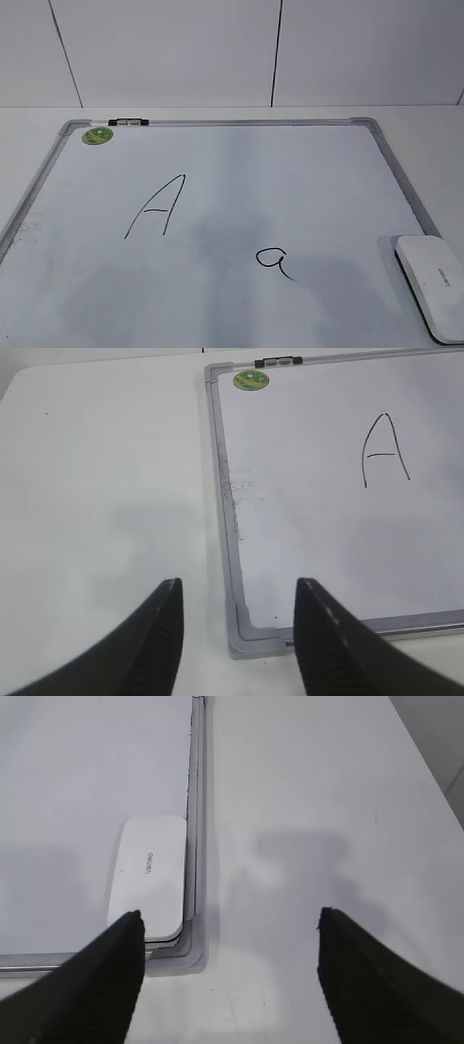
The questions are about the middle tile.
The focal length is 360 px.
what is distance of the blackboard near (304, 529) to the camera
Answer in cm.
37.3 cm
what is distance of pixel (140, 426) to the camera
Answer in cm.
49.8 cm
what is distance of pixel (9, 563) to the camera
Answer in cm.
36.6 cm
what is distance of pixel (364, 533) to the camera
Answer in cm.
36.7 cm
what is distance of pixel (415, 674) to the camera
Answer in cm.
6.7 cm
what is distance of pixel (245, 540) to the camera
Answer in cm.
36.7 cm
